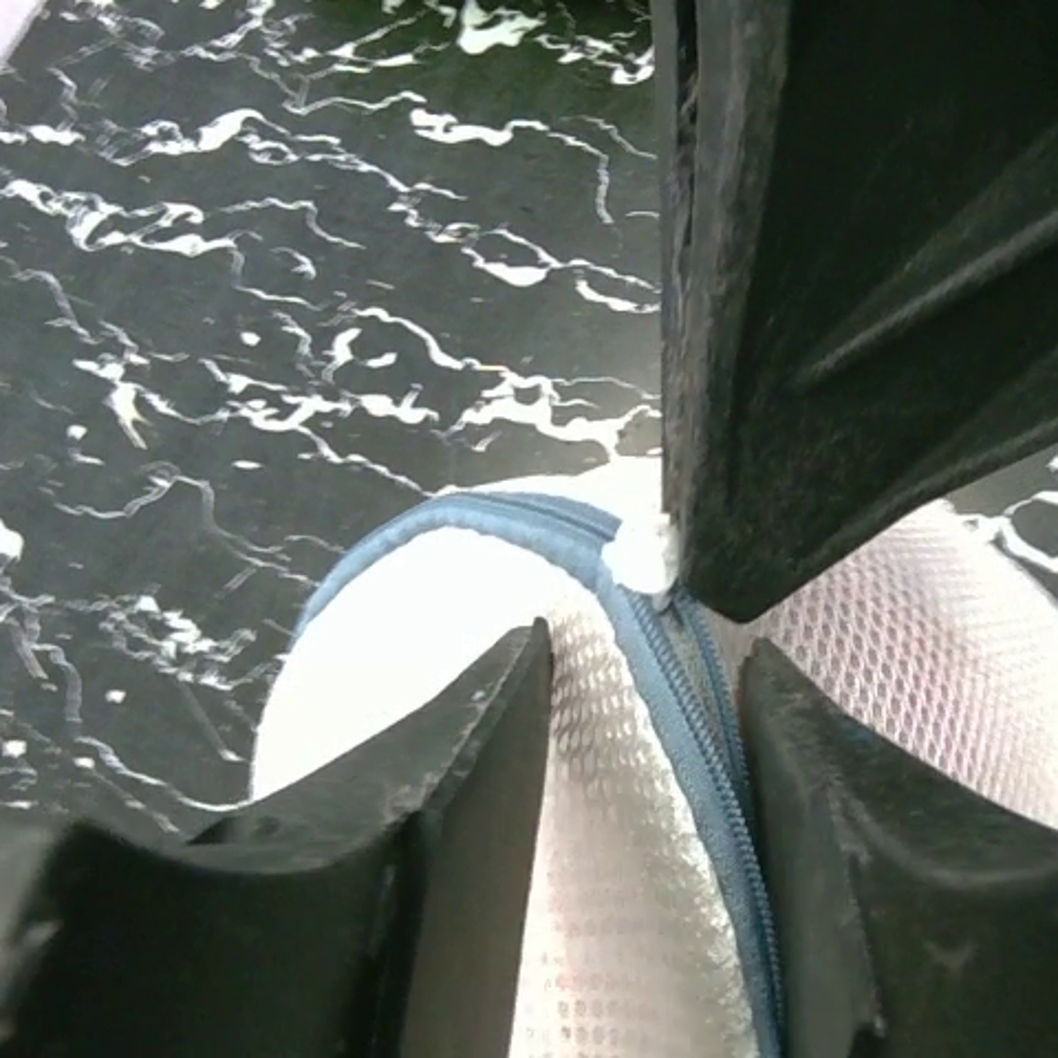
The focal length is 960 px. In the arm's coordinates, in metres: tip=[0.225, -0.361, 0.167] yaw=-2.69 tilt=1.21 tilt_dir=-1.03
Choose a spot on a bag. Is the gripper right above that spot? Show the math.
Bag: at (926, 633)
Spot straight below the gripper: (640, 658)
Error right in the image ≈ 0.045 m
Error up in the image ≈ 0.007 m
Image right, in the arm's axes = (cos(yaw), sin(yaw)) = (cos(-2.69), sin(-2.69)) = (-0.900, -0.436)
Image up, in the arm's axes = (-sin(yaw), cos(yaw)) = (0.436, -0.900)
Move = error right × image right + error up × image up = 0.045 × (-0.900, -0.436) + 0.007 × (0.436, -0.900) = (-0.037, -0.026) m
Target = tip + move = (0.225, -0.361) + (-0.037, -0.026) = (0.188, -0.387) m
Length of the move = √((-0.037)² + (-0.026)²) = 0.045 m
Lined up (within 0.02 m)? 0.045 ≥ 0.02, so no
